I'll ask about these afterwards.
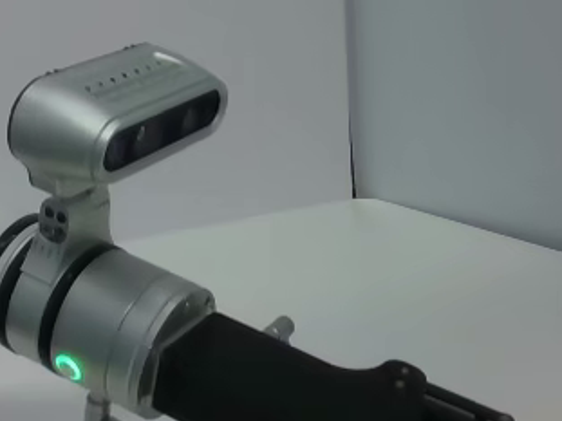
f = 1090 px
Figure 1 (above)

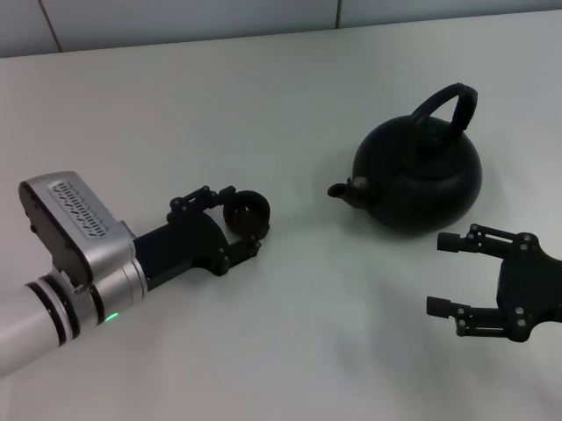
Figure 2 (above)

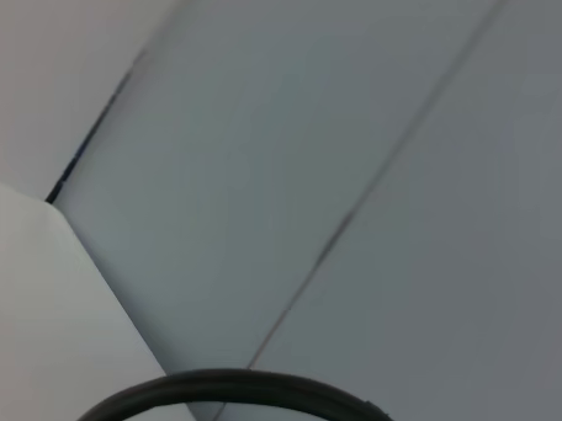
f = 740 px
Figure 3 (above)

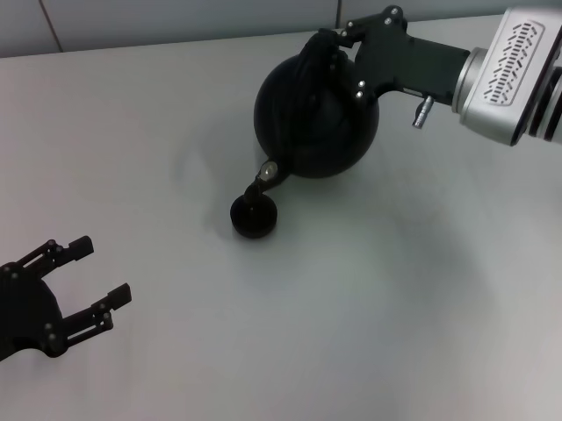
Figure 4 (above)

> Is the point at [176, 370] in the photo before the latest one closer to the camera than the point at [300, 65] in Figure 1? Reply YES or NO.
YES
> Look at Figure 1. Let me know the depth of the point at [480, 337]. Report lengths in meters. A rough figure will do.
0.66
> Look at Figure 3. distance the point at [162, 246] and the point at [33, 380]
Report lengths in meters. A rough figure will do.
0.23
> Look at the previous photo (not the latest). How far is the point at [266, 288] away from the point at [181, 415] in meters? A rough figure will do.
0.12
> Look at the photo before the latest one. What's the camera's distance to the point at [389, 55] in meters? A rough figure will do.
0.58
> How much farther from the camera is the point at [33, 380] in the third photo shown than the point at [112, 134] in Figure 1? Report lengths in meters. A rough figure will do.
0.09
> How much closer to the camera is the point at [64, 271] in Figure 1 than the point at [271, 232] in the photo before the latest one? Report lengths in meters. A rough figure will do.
0.17
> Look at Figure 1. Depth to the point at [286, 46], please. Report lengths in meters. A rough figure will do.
0.99
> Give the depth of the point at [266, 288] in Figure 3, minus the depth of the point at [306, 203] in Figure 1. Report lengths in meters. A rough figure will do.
-0.44
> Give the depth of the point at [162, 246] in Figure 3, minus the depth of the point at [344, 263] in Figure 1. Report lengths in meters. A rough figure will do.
-0.15
